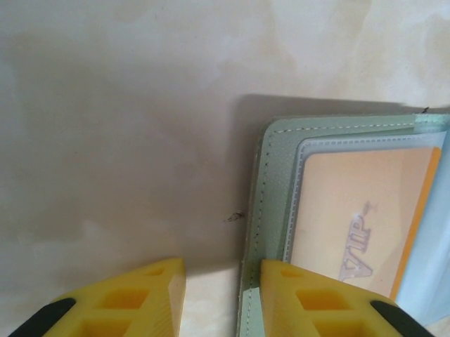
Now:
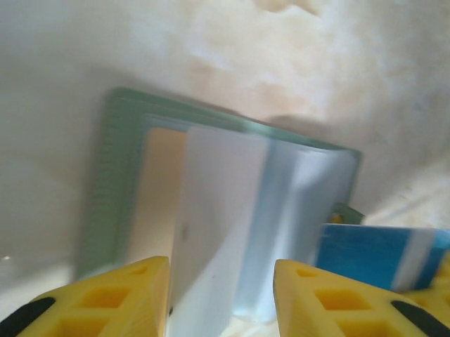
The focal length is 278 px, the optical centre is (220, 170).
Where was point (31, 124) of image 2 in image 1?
[148, 64]
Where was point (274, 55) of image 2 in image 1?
out of view
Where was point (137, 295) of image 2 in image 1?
on the gripper
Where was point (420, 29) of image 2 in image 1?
out of view
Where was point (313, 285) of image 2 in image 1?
on the gripper
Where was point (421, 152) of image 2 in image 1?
out of view
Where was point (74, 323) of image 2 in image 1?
on the gripper
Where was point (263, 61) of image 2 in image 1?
out of view
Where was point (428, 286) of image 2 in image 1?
out of view
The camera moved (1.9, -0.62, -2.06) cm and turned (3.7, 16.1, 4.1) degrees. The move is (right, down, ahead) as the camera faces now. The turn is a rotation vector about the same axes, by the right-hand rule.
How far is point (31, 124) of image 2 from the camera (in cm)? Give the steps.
Same point in image 1: (148, 64)
Lens distortion: small
Without the rotation = (148, 64) rotated by (-3.7, -16.1, -4.1) degrees = (50, 81)
Parallax in y = 81 - 124 = -43 px
Pixels from centre = 81 - 170 = -89 px
Depth = (focal length * move down - pixels from centre * move ahead) / parallax = (278 * (-0.62) - (-89) * (-2.06)) / (-43) = (-172.36 - 183.34) / (-43) = -355.7 / (-43) = 8.3 cm
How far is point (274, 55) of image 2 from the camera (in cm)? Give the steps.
Same point in image 1: out of view, so can't triangulate
Depth by eye ≈ 12.4 cm
